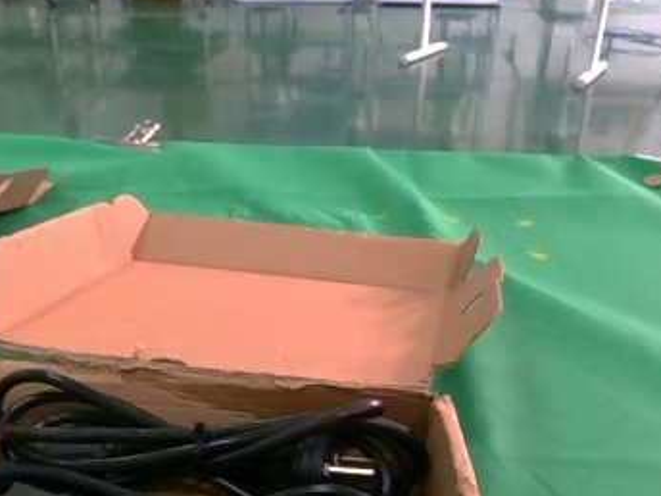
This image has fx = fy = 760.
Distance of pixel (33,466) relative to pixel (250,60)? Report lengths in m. 3.475
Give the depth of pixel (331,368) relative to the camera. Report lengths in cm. 40.5
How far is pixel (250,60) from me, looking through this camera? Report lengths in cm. 362.8
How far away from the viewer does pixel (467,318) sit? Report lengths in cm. 38.3
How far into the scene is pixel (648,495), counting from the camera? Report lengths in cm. 33.4
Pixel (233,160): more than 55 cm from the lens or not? Yes.
